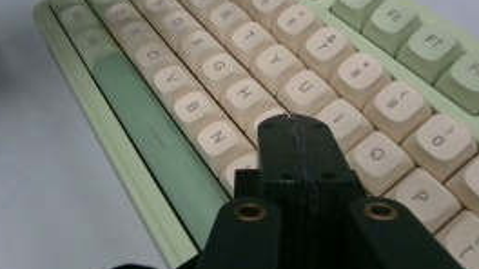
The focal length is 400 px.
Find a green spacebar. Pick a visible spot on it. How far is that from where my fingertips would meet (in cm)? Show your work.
Where the fingertips would meet: at (286, 144), depth ≈ 11.2 cm
Green spacebar: at (195, 193), depth ≈ 13.9 cm
Ahead = object depth − fingertip depth = 13.9 − 11.2 = 2.7 cm
Right of the fingertips ≈ -3.0 cm
Down from the fingertips ≈ 1.9 cm
Distance = √(ahead² + right² + down²) = √(2.7² + (-3.0)² + 1.9²) = 4.5 cm
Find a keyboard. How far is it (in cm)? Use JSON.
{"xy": [271, 33], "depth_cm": 17.7}
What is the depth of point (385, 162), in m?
0.13
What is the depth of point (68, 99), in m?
0.21
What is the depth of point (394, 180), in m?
0.13
